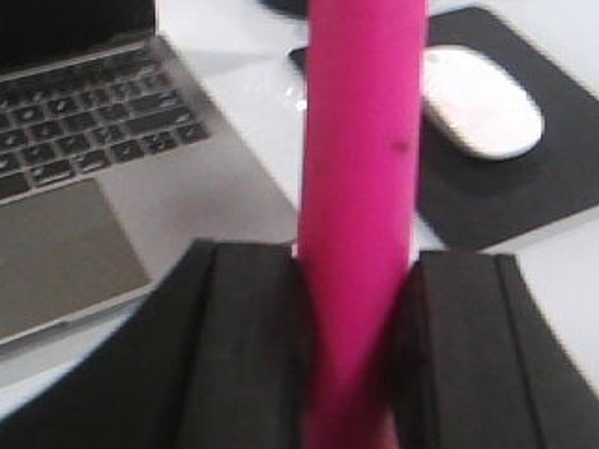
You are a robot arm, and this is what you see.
How much distance separates the camera from the point at x=306, y=277?
[1] 18.0 cm
[2] 11.3 cm
[2]
Estimate the distance from the camera to the point at x=444, y=154.
[1] 229.9 cm
[2] 52.9 cm
[3] 110.3 cm
[4] 479.2 cm
[2]
What is the depth value of the point at x=34, y=350?
[1] 42.7 cm
[2] 285.6 cm
[3] 151.5 cm
[4] 80.4 cm
[1]
between the point at x=184, y=72 and the point at x=326, y=66 which is further from camera
[1] the point at x=326, y=66
[2] the point at x=184, y=72
[2]
What's the camera depth reading for the point at x=60, y=118?
[1] 53.0 cm
[2] 12.5 cm
[3] 25.8 cm
[4] 109.2 cm
[1]
Find the depth of the point at x=131, y=23.
[1] 58.8 cm
[2] 38.9 cm
[1]
